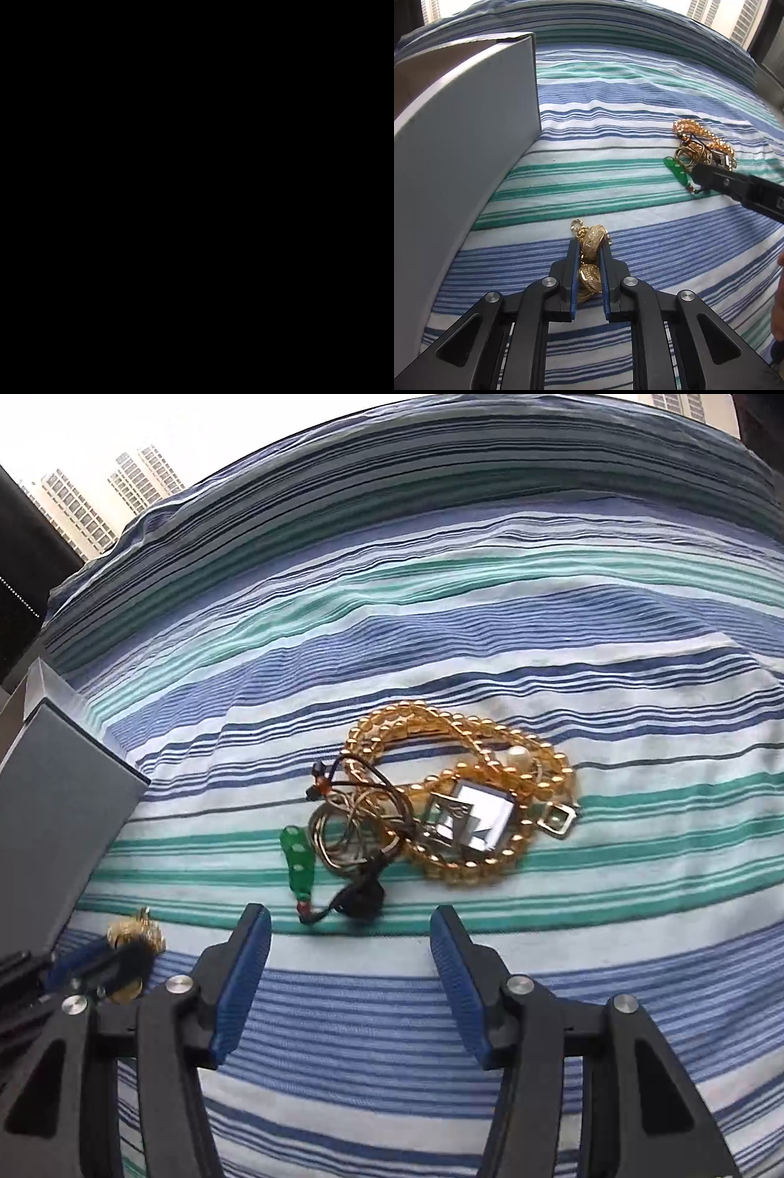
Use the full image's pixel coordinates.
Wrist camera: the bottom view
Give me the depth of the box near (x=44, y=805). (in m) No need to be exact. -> Roughly 0.14m.
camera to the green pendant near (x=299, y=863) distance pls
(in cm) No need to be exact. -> About 14cm.
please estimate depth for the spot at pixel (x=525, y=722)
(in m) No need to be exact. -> Approximately 0.15m.
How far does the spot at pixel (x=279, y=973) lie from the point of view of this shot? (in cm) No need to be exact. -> I'd estimate 12cm.
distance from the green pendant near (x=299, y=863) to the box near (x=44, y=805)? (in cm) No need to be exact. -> Roughly 16cm in a straight line.
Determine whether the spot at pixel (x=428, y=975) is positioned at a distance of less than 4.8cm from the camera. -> no
